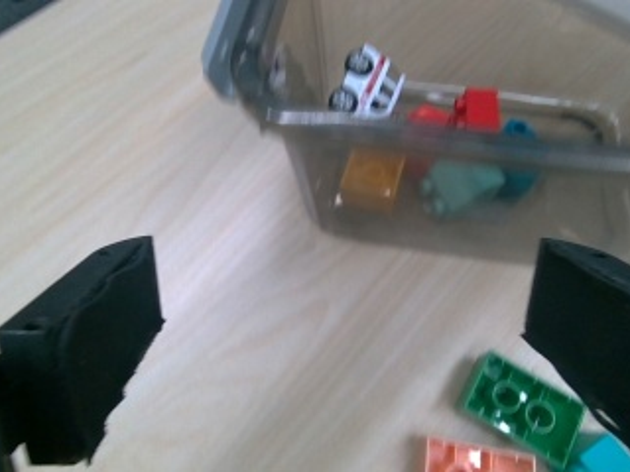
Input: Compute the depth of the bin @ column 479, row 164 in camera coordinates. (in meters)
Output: 0.140 meters.
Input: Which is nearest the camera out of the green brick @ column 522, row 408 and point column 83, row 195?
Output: The green brick @ column 522, row 408.
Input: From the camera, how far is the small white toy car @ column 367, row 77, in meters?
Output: 0.259 meters.
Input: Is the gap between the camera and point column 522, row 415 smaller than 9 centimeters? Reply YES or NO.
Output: NO.
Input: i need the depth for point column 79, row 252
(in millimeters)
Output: 269 millimeters.
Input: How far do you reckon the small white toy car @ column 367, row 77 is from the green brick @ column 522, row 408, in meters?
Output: 0.199 meters.
